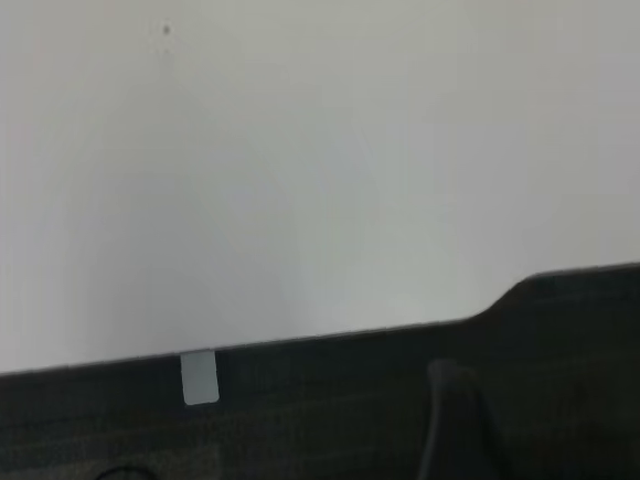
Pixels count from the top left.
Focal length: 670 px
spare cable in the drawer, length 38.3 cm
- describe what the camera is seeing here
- A plain pale surface fills most of the view, with a dark area along the bottom that has a small light tab at its edge and a dark upright shape in it.
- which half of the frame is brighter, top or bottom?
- the top
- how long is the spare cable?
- The spare cable is 38.3 cm long.
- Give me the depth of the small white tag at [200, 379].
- about 119 cm
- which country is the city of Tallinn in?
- Tallinn is in Estonia.
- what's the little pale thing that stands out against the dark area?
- a small light grey rectangular tab
